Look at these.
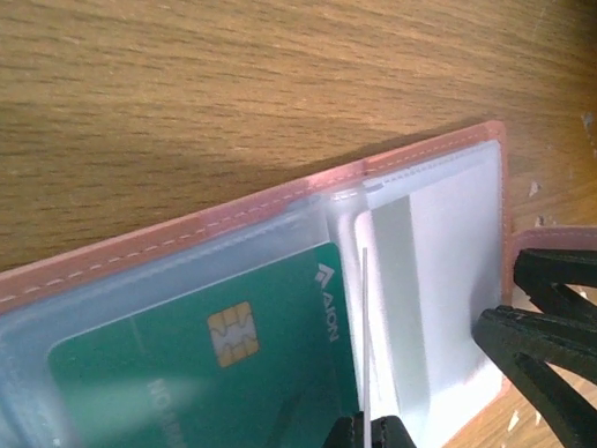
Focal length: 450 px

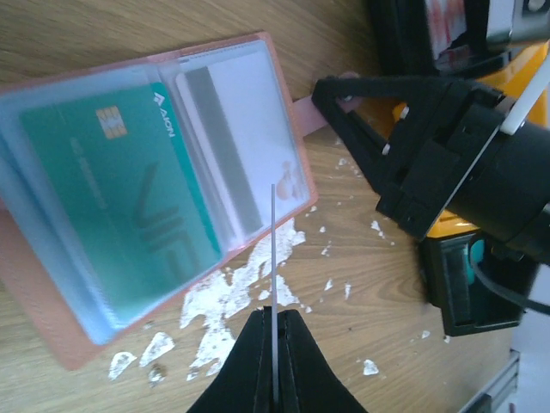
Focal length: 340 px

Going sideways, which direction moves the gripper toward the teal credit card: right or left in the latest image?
left
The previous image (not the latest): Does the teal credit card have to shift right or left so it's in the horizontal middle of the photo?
right
